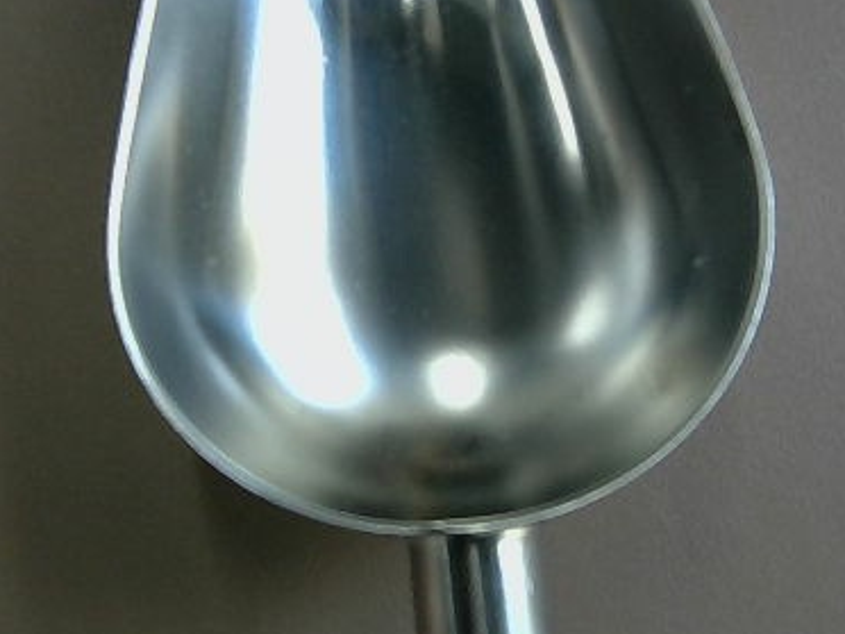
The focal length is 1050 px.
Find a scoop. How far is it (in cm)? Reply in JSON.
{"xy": [441, 189], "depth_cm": 17.4}
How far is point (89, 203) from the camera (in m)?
0.199
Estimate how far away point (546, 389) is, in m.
0.163
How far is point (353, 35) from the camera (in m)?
0.182
